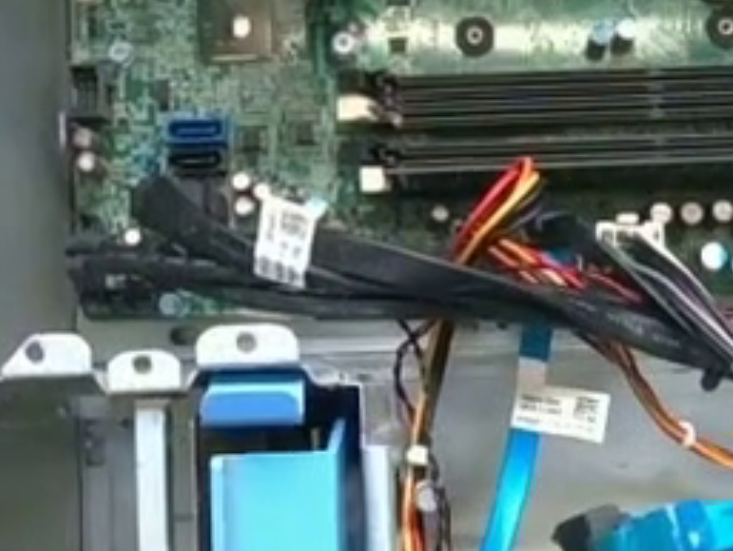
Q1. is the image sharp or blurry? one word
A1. Blurry

Q2. Which object has the greater depth, the surface at (529, 526) or the spot at (278, 521)?
A2. The surface at (529, 526).

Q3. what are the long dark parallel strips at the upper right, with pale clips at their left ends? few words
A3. RAM slots on a motherboard

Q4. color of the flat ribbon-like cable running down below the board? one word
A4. Blue

